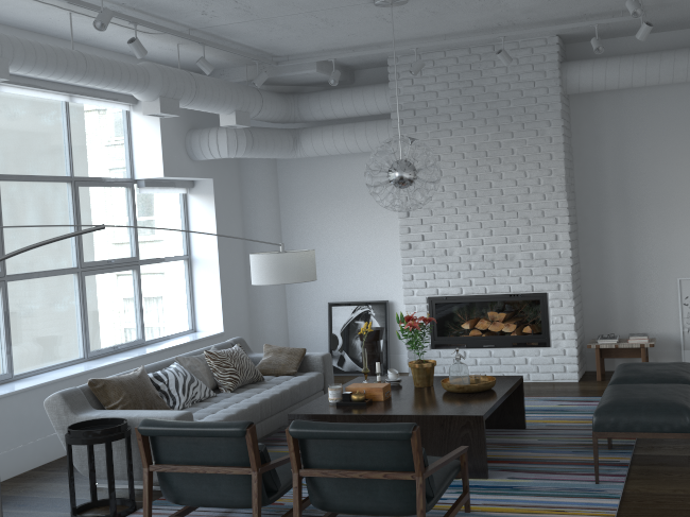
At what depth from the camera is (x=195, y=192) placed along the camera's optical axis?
971cm

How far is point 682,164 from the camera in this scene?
29.0ft

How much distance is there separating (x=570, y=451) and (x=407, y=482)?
7.21 feet

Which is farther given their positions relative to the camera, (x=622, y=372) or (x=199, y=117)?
(x=199, y=117)

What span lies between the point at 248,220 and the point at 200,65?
288 centimetres

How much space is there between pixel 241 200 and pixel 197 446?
5629mm

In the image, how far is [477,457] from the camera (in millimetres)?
5772

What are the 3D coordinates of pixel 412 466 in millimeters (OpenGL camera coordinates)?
(315, -971, -4419)

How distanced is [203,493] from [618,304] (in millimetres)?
5507

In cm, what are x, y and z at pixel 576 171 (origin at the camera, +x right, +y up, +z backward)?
(228, 86, -919)

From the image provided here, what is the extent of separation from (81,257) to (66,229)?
19100 mm

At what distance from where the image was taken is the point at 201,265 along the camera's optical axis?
9.74 metres

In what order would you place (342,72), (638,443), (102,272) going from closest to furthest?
(638,443)
(102,272)
(342,72)

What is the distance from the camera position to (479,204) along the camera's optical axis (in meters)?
8.96

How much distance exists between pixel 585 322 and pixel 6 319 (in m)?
5.35

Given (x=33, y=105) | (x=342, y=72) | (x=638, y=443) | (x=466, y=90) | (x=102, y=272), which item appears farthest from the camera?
(x=33, y=105)

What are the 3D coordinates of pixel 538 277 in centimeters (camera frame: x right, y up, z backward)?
(182, -18, -880)

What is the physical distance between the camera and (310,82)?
964 centimetres

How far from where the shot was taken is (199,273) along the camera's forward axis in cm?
975

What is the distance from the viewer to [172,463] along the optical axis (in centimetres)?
487

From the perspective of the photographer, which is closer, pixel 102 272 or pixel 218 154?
pixel 102 272

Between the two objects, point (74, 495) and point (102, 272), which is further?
point (102, 272)

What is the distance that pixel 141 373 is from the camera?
6543 mm
